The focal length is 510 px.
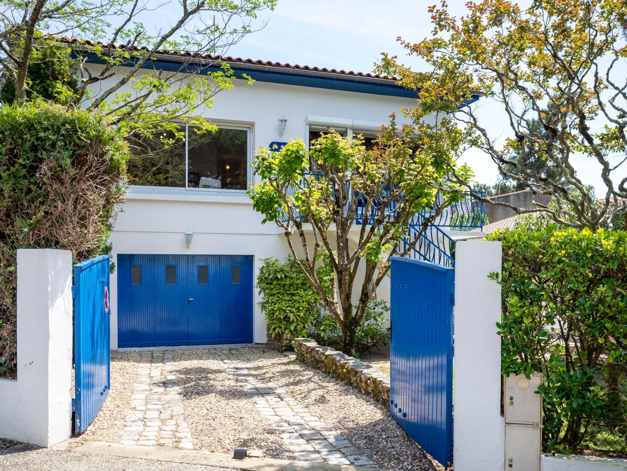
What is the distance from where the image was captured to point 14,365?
4.93 metres

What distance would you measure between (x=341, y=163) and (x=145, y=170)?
5.12 m

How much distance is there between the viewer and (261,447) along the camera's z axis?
481 cm

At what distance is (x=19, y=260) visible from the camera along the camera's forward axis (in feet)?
15.0

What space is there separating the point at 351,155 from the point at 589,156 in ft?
11.3

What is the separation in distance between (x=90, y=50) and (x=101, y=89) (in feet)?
4.85

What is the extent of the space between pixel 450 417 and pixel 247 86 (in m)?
9.46

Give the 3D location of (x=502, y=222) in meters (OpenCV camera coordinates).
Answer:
(7.48, -0.51, 20.22)

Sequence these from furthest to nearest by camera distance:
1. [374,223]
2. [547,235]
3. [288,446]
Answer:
[374,223] > [288,446] > [547,235]

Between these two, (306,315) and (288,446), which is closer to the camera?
(288,446)

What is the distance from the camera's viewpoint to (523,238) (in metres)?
3.99

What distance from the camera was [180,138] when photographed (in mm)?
11430

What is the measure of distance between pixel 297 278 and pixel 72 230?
6.38m

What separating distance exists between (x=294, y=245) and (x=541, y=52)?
6.83 m

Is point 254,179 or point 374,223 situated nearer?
point 374,223

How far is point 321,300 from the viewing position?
10.9 m

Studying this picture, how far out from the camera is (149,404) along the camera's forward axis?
631cm

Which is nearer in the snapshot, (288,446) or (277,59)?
(288,446)

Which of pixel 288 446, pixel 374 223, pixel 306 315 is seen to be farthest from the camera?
pixel 306 315

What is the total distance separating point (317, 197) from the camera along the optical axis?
353 inches

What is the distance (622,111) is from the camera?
6.32 meters

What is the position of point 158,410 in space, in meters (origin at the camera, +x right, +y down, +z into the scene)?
(-1.84, 2.07, 6.07)

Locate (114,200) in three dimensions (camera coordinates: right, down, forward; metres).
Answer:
(-2.35, -0.42, 6.02)
